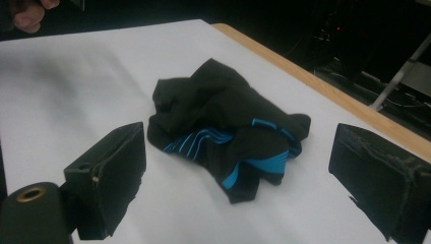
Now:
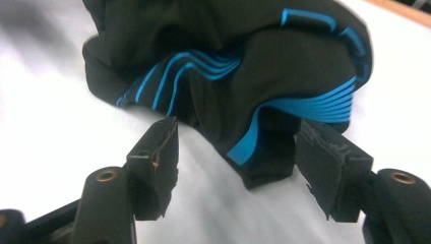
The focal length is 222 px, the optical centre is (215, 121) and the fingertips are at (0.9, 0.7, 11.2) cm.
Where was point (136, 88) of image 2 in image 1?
[180, 145]
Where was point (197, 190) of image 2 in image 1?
[204, 202]
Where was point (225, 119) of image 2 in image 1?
[222, 165]
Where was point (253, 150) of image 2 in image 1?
[234, 182]
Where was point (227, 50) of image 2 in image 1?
[227, 129]
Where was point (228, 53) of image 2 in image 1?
[227, 130]
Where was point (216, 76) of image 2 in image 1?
[220, 142]
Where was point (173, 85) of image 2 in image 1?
[197, 145]
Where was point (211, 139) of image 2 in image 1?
[214, 175]
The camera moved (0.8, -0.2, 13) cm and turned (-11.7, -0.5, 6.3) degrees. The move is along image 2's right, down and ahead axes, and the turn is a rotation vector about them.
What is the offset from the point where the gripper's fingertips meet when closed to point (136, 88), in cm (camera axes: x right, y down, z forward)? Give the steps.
Match in image 1: (180, 145)
Lens distortion: small
Without the rotation = (180, 145) rotated by (11.7, 0.5, -6.3) degrees = (182, 103)
Parallax in x = 182 - 136 = 46 px
Pixels from centre = 182 - 215 = -33 px
Depth = (focal length * move right - pixels from centre * move ahead) / parallax = (222 * 0.8 - (-33) * 13) / 46 = (177.6 - (-429)) / 46 = 606.6 / 46 = 13.2 cm
Right of the camera = (x - centre x) * depth / focal length = (136 - 215) * 13.2 / 222 = -4.7 cm
Down from the camera = (y - centre y) * depth / focal length = (88 - 121) * 13.2 / 222 = -2.0 cm
Offset = (right, down, depth) - fingertips = (-4.7, -2.0, 13.2) - (0.9, 0.7, 11.2) = (-5.6, -2.7, 2.0) cm
Is that point where the fingertips would close? no
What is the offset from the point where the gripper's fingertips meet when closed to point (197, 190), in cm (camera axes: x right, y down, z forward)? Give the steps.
Match in image 1: (204, 202)
Lens distortion: small
Without the rotation = (204, 202) rotated by (11.7, 0.5, -6.3) degrees = (213, 154)
Parallax in y = 154 - 190 = -36 px
Pixels from centre = 154 - 121 = 33 px
Depth = (focal length * move down - pixels from centre * move ahead) / parallax = (222 * (-0.2) - 33 * 13) / (-36) = (-44.4 - 429) / (-36) = -473.4 / (-36) = 13.1 cm
Right of the camera = (x - centre x) * depth / focal length = (197 - 215) * 13.1 / 222 = -1.1 cm
Down from the camera = (y - centre y) * depth / focal length = (190 - 121) * 13.1 / 222 = 4.1 cm
Offset = (right, down, depth) - fingertips = (-1.1, 4.1, 13.1) - (0.9, 0.7, 11.2) = (-2.0, 3.4, 1.9) cm
Is that point where the fingertips would close? no
